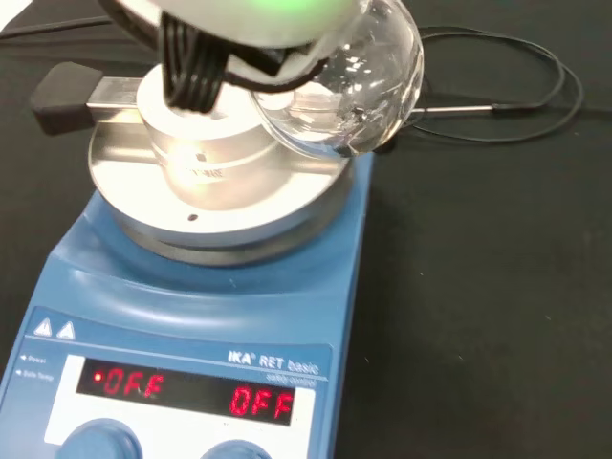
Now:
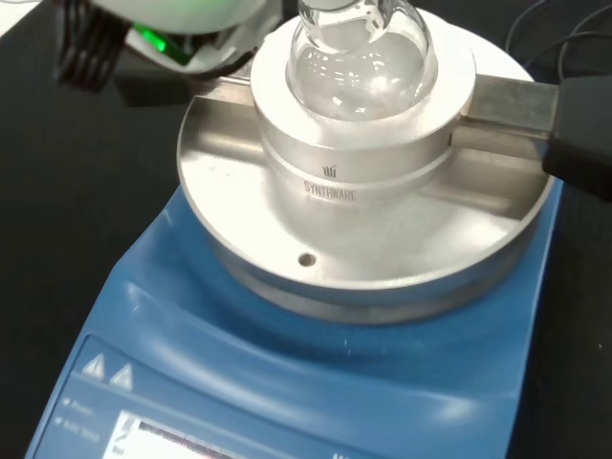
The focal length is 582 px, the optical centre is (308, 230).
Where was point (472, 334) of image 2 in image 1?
[318, 259]
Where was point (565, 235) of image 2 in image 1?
[391, 203]
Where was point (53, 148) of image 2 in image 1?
out of view
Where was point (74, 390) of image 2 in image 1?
[28, 347]
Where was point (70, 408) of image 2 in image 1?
[27, 362]
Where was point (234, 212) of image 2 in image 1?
[138, 196]
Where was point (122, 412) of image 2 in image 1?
[69, 356]
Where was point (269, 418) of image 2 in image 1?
[181, 336]
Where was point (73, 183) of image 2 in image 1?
out of view
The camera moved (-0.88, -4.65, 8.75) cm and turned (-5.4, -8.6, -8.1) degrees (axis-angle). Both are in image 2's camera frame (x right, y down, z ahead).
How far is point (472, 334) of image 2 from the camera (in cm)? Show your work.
In image 1: (318, 259)
Lens distortion: small
With the camera's turn undone = (318, 259) rotated by (5.4, 8.6, 8.1) degrees = (406, 212)
Disparity in y = 212 - 334 = -122 px
Pixels from centre = 212 - 230 = -18 px
Depth = (focal length * move down - pixels from centre * move ahead) / disparity = (582 * (-4.65) - (-18) * 8.75) / (-122) = (-2706.3 - (-157.5)) / (-122) = -2548.8 / (-122) = 20.9 cm
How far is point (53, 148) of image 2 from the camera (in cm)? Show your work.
In image 1: out of view, so can't triangulate
Estimated depth ~ 35.5 cm
